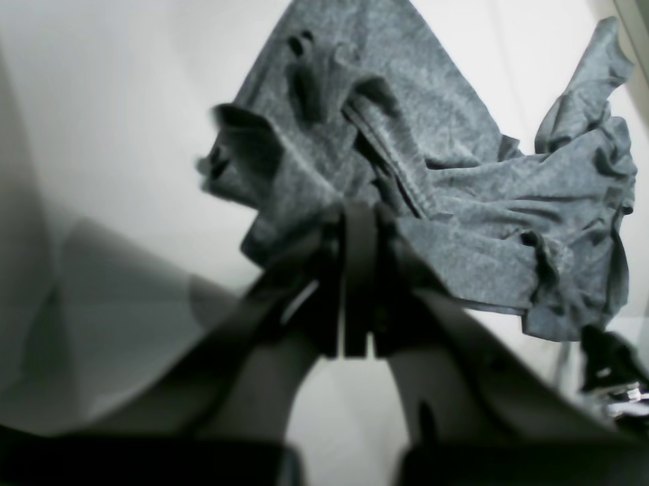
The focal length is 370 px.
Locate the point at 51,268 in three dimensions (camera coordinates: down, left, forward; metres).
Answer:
(0.014, 0.151, 0.214)

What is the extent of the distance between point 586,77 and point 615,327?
39.6 cm

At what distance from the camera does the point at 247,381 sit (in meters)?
0.063

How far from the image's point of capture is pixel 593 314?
1.632 feet

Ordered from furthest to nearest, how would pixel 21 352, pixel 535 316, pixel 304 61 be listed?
pixel 535 316 > pixel 304 61 > pixel 21 352

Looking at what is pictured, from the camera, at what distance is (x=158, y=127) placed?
236 mm

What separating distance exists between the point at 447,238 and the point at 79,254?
287 millimetres

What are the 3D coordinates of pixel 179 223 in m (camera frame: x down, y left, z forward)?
(-0.013, 0.092, 0.243)

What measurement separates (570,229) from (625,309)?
25.7 centimetres

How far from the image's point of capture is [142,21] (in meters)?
0.229

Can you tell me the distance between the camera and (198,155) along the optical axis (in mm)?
247

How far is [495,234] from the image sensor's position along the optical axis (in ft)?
1.273

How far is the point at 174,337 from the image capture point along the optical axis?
245mm

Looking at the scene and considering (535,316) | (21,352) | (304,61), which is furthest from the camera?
(535,316)

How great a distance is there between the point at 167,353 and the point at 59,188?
0.378 feet

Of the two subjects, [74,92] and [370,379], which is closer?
[74,92]

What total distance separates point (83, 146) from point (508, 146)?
0.379 m

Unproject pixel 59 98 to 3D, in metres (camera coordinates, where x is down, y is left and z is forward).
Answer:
(-0.080, 0.145, 0.212)

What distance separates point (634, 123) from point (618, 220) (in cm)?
18.2

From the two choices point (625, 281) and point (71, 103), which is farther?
point (625, 281)

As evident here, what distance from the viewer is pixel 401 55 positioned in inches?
12.57

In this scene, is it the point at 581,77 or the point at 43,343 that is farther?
the point at 581,77

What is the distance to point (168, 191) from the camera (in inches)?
9.44
